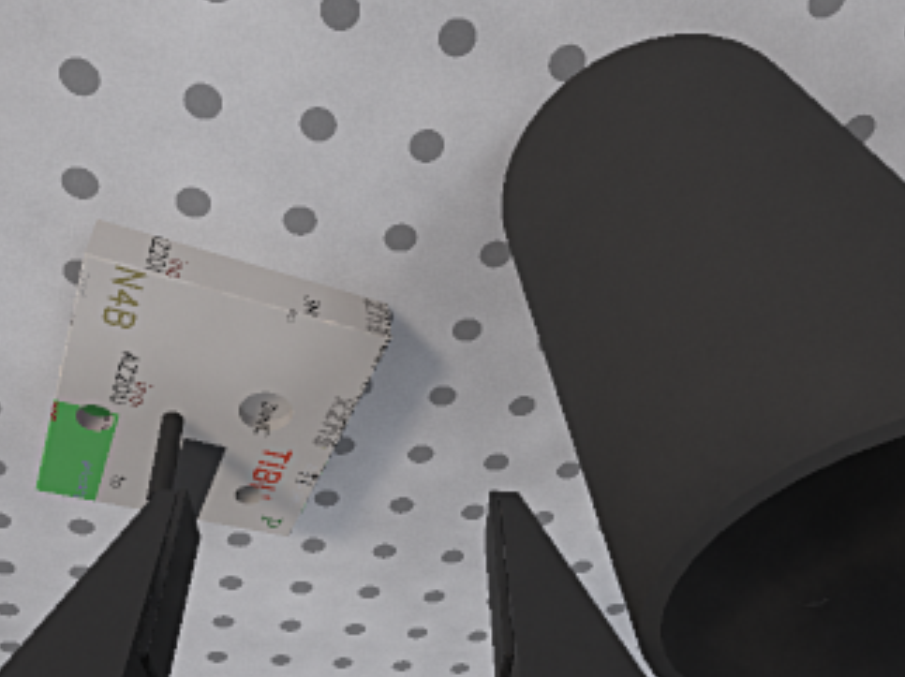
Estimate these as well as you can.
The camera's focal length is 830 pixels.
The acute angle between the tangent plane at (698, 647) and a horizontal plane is 90 deg.
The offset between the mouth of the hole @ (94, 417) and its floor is 0.2 inches.
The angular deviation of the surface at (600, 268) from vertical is 0 deg.
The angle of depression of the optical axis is 50 deg.
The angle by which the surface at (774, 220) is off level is 90 deg.
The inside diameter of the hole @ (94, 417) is 0.3 inches.
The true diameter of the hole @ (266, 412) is 0.5 inches.
